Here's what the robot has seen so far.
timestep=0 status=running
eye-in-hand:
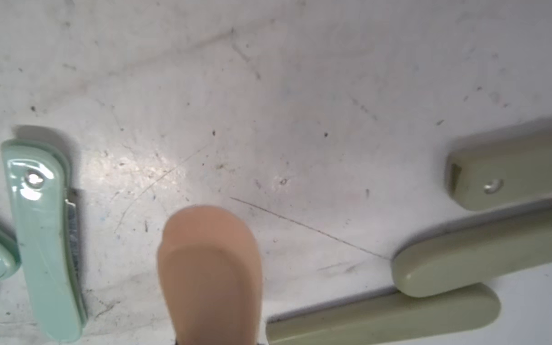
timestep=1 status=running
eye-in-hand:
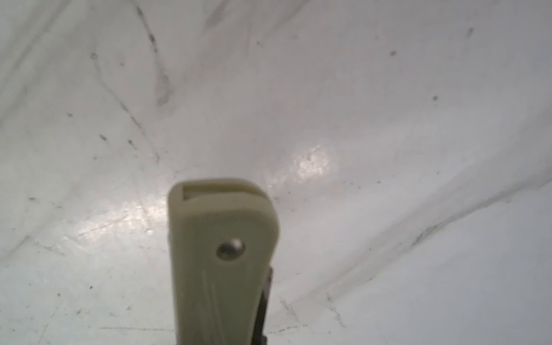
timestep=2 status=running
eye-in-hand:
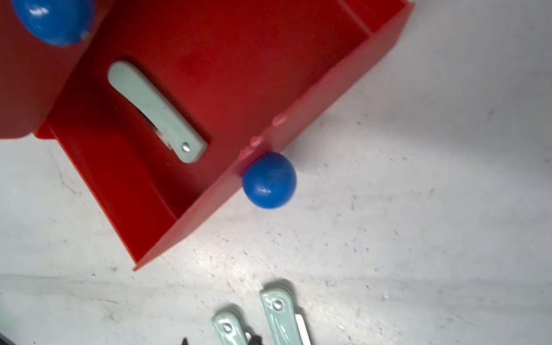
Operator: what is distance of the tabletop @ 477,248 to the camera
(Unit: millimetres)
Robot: The estimated depth of the tabletop @ 477,248 from the camera is 189 millimetres.
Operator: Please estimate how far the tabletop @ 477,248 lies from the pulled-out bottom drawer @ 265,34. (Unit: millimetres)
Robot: Straight-line distance, the tabletop @ 477,248 to the pulled-out bottom drawer @ 265,34: 169 millimetres.
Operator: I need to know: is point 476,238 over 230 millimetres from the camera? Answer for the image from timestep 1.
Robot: No.
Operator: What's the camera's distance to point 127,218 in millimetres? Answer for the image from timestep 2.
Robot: From the look of it, point 127,218 is 191 millimetres from the camera.
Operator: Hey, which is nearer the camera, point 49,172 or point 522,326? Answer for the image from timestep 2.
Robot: Measured from the camera, the closer of point 49,172 and point 522,326 is point 522,326.
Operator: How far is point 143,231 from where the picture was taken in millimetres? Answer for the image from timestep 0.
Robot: Measured from the camera, point 143,231 is 120 millimetres away.
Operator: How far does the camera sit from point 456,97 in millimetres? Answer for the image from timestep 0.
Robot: Point 456,97 has a depth from the camera of 114 millimetres.
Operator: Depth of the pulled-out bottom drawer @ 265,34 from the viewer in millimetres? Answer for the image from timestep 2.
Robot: From the look of it, the pulled-out bottom drawer @ 265,34 is 205 millimetres from the camera.
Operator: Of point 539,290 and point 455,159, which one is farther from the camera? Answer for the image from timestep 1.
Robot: Depth comparison of point 455,159 and point 539,290: the farther is point 539,290.
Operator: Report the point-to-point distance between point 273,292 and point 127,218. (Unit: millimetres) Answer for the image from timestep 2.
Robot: Point 273,292 and point 127,218 are 110 millimetres apart.
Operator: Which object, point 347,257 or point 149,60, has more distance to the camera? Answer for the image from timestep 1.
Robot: Between point 149,60 and point 347,257, the one that lies farther from the camera is point 347,257.
